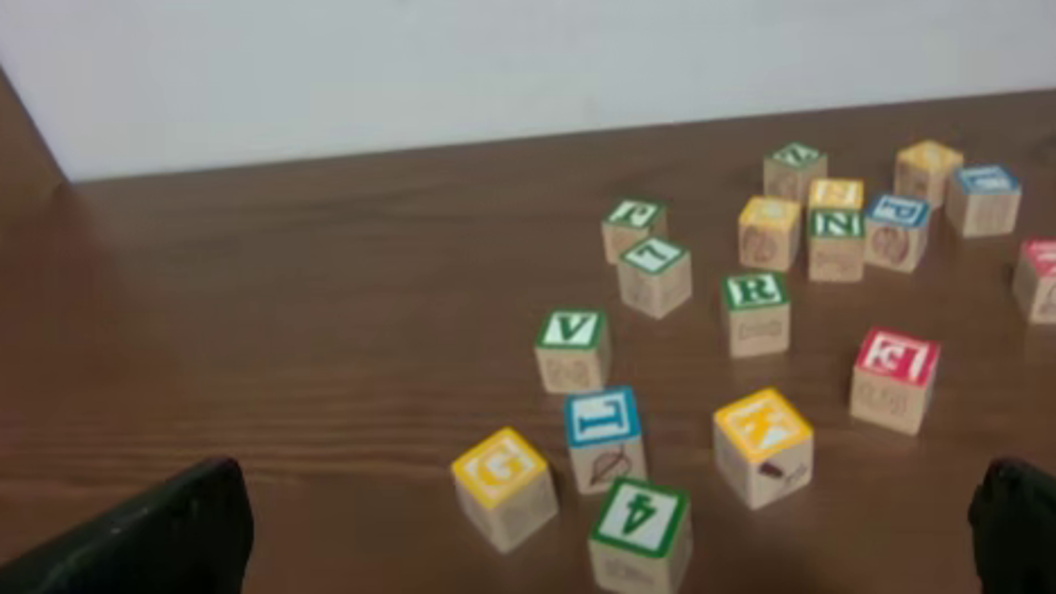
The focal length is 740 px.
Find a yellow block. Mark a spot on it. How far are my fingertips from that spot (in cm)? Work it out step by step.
Where the fingertips would meet: at (598, 501), depth ≈ 9.5 cm
Yellow block: at (501, 463), depth ≈ 29.8 cm
Forward = object depth − fingertip depth = 29.8 − 9.5 = 20.3 cm
Right of the fingertips ≈ -4.1 cm
Down from the fingertips ≈ 5.6 cm
Distance = √(forward² + right² + down²) = √(20.3² + (-4.1)² + 5.6²) = 21.5 cm
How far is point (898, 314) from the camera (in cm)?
38.7
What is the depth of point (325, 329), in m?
0.436
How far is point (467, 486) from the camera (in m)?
0.290
